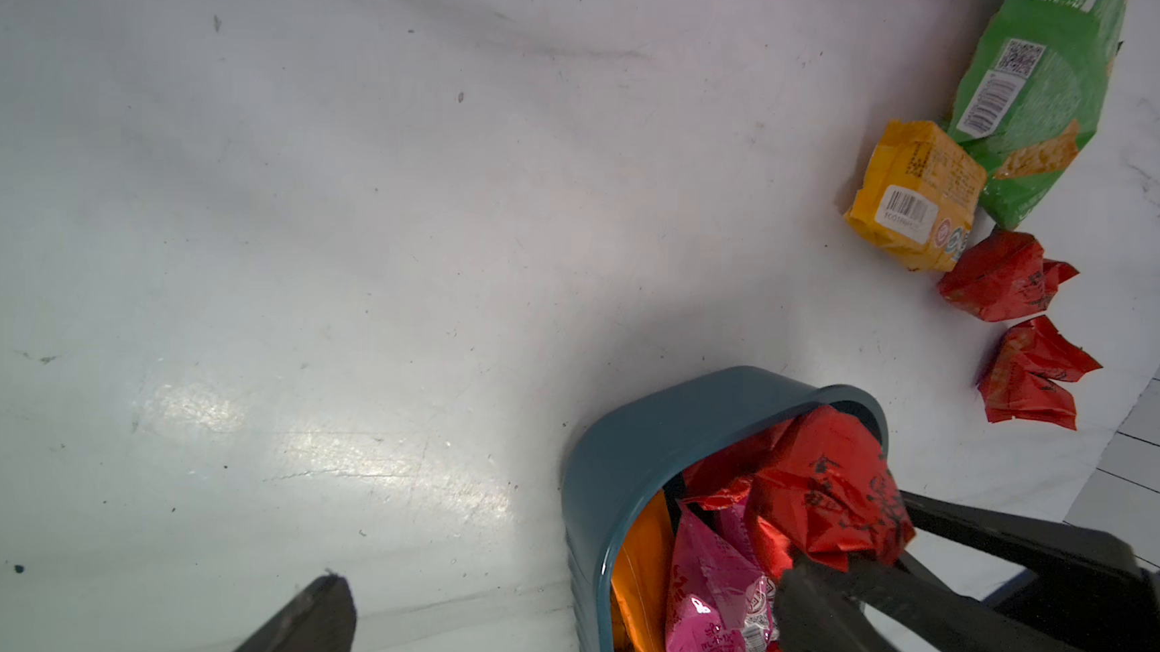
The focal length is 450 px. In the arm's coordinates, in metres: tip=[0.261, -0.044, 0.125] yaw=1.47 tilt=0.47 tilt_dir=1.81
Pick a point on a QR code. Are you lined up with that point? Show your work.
QR code: at (1022, 53)
Going straight down, the gripper lands at: (427, 387)
Gap right in the image ≈ 0.302 m
Gap up in the image ≈ 0.133 m
Image right, in the arm's axes = (cos(yaw), sin(yaw)) = (cos(1.47), sin(1.47)) = (0.101, 0.995)
Image up, in the arm's axes = (-sin(yaw), cos(yaw)) = (-0.995, 0.101)
Move = gap right * image right + gap up * image up = 0.302 * (0.101, 0.995) + 0.133 * (-0.995, 0.101) = (-0.102, 0.314) m
Goal = tip + move = (0.261, -0.044) + (-0.102, 0.314) = (0.159, 0.270) m
Distance to move = sqrt((-0.102)^2 + 0.314^2) = 0.330 m
Lined up (within 0.02 m)? 0.330 >= 0.02, so no
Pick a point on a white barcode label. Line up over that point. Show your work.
White barcode label: at (906, 212)
Going straight down, the gripper lands at: (427, 387)
Gap right in the image ≈ 0.240 m
Gap up in the image ≈ 0.060 m
Image right, in the arm's axes = (cos(yaw), sin(yaw)) = (cos(1.47), sin(1.47)) = (0.101, 0.995)
Image up, in the arm's axes = (-sin(yaw), cos(yaw)) = (-0.995, 0.101)
Move = gap right * image right + gap up * image up = 0.240 * (0.101, 0.995) + 0.060 * (-0.995, 0.101) = (-0.035, 0.245) m
Goal = tip + move = (0.261, -0.044) + (-0.035, 0.245) = (0.226, 0.201) m
Distance to move = sqrt((-0.035)^2 + 0.245^2) = 0.247 m
Lined up already (within 0.02 m)? 0.247 >= 0.02, so no
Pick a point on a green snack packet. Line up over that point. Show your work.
Green snack packet: at (1031, 92)
Going straight down, the gripper lands at: (427, 387)
Gap right in the image ≈ 0.306 m
Gap up in the image ≈ 0.115 m
Image right, in the arm's axes = (cos(yaw), sin(yaw)) = (cos(1.47), sin(1.47)) = (0.101, 0.995)
Image up, in the arm's axes = (-sin(yaw), cos(yaw)) = (-0.995, 0.101)
Move = gap right * image right + gap up * image up = 0.306 * (0.101, 0.995) + 0.115 * (-0.995, 0.101) = (-0.084, 0.316) m
Goal = tip + move = (0.261, -0.044) + (-0.084, 0.316) = (0.177, 0.272) m
Distance to move = sqrt((-0.084)^2 + 0.316^2) = 0.327 m
Lined up already (within 0.02 m)? 0.327 >= 0.02, so no
